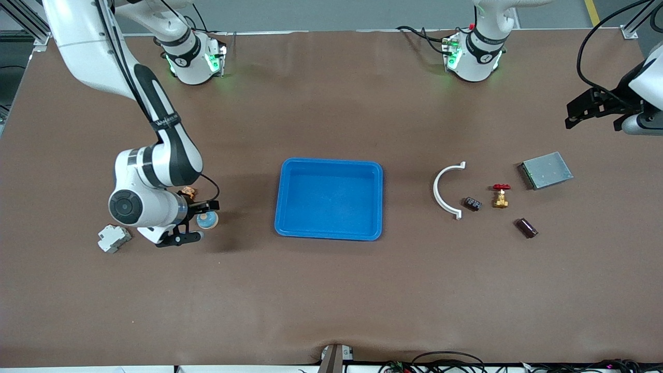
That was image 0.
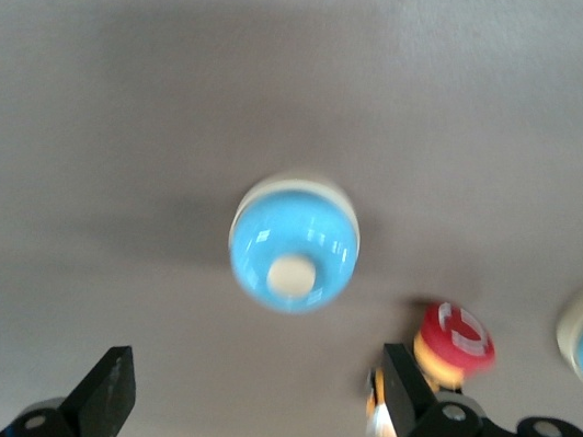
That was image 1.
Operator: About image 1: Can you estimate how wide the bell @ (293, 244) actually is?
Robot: Roughly 2.3 inches.
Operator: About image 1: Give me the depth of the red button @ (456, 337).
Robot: Looks like 8.1 inches.
